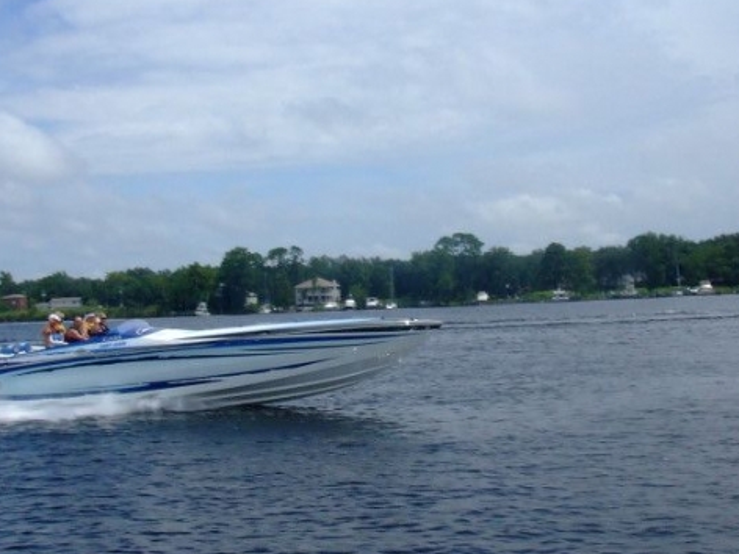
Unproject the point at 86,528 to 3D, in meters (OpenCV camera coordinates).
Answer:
(-4.01, 3.56, 15.25)

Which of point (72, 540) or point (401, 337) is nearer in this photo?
point (72, 540)

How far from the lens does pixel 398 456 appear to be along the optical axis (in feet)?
66.5

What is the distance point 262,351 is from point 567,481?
11.4m

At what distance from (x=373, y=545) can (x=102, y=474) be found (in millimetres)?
7396

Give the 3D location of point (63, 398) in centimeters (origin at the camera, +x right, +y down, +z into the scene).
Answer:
(-783, 311, 2740)

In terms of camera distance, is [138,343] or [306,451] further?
[138,343]

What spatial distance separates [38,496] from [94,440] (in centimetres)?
600

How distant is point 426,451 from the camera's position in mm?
20631

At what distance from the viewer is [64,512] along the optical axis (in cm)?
1637

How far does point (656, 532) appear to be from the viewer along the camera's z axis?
1361 centimetres

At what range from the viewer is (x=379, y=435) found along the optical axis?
23.1 meters

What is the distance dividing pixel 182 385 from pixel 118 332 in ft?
7.18

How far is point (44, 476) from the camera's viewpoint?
63.6 ft

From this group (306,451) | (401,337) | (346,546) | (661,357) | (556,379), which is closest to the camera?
(346,546)

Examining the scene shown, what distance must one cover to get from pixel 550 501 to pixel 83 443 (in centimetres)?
1161

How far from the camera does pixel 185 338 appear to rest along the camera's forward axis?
2685 centimetres

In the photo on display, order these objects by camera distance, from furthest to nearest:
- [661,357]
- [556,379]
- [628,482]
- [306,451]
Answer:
[661,357]
[556,379]
[306,451]
[628,482]

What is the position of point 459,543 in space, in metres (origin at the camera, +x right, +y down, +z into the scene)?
(1.12, 3.33, 13.45)

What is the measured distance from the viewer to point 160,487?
1789 centimetres

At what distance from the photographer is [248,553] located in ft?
44.5

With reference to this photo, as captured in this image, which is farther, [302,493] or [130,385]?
[130,385]

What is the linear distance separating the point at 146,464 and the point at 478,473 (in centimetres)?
645
